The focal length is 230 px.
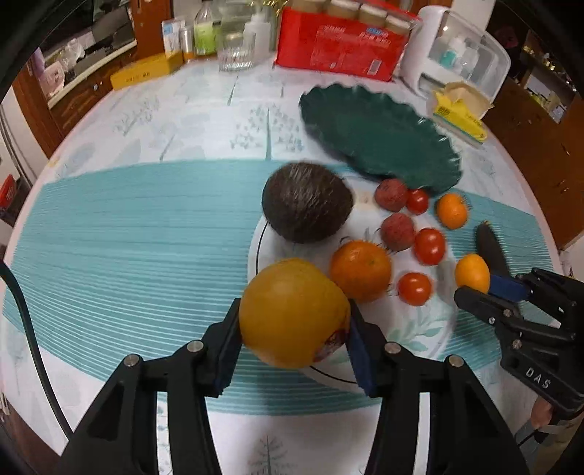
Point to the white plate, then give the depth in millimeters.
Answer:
[423,329], 158 millimeters

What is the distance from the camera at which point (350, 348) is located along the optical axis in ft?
0.31

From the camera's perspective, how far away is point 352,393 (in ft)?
0.43

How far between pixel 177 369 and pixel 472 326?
0.24 metres

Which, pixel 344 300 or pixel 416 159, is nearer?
pixel 344 300

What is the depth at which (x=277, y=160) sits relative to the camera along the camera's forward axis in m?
0.23

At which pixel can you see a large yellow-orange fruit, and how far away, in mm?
(294, 312), 85 mm

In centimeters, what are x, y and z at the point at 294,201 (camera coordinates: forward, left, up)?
(13.8, -0.3, 2.9)

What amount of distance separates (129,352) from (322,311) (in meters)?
0.15

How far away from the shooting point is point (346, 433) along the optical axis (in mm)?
118

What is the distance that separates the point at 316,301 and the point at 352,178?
0.17m

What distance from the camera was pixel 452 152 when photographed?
25.0 centimetres

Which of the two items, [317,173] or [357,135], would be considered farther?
[357,135]

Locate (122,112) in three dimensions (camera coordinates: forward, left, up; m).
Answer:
(0.273, 0.315, 0.253)

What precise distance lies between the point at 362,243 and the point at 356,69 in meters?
0.47

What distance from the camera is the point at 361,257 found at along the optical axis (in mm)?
143

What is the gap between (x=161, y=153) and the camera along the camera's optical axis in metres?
0.22

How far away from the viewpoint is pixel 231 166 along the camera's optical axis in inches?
8.49

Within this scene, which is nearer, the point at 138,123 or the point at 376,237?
the point at 376,237
